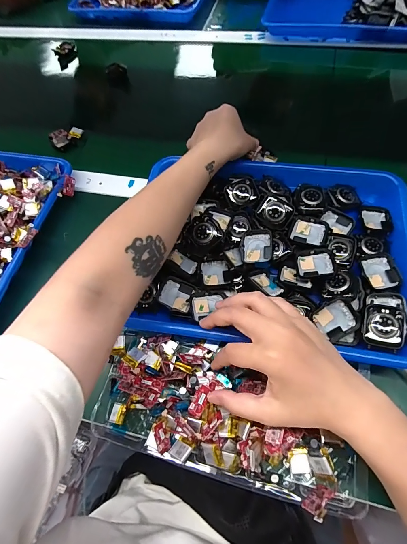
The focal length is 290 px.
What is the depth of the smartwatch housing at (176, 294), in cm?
33.1
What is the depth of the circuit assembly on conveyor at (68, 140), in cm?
50.8
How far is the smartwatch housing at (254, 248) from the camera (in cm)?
34.6
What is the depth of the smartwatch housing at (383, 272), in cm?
32.3
